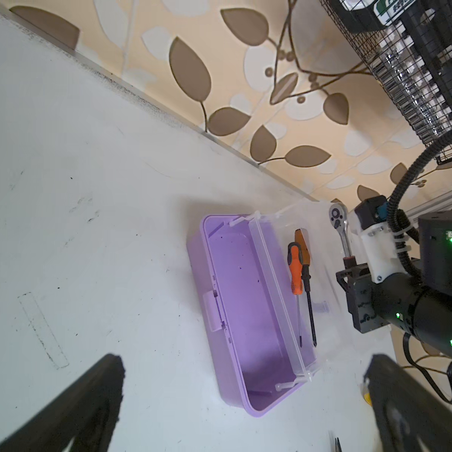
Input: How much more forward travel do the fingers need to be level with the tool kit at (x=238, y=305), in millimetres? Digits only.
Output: 280
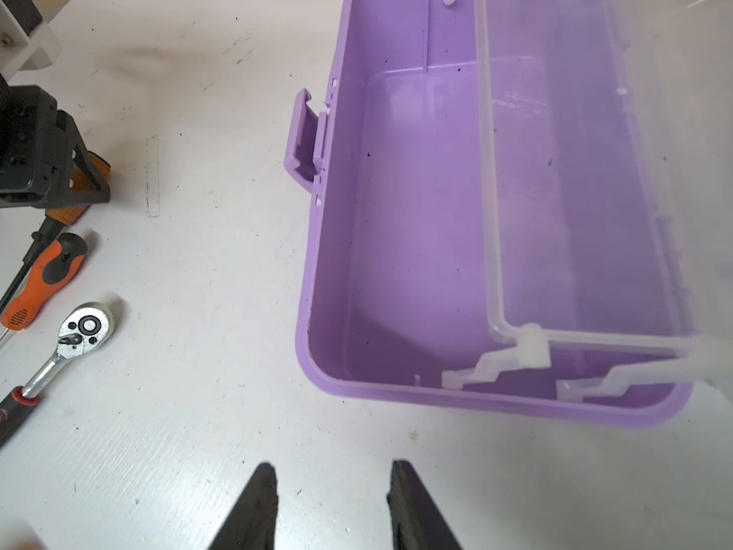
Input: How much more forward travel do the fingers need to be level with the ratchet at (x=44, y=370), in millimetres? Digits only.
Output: 143
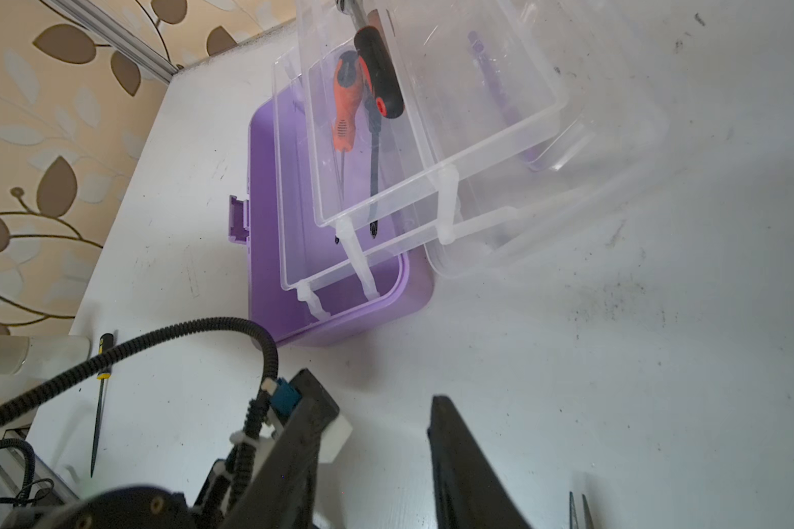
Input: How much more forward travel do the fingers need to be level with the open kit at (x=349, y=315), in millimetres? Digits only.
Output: 137
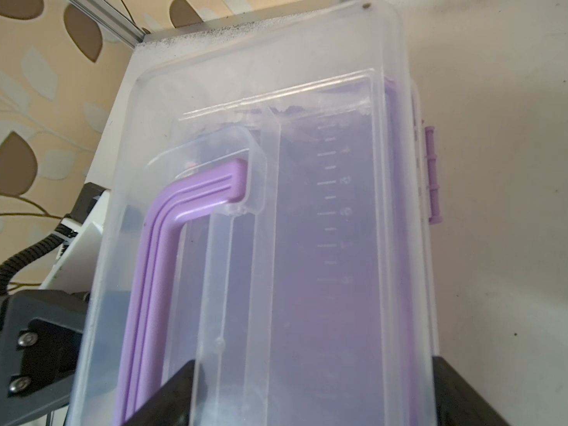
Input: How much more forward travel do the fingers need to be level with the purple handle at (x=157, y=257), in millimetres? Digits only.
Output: 32
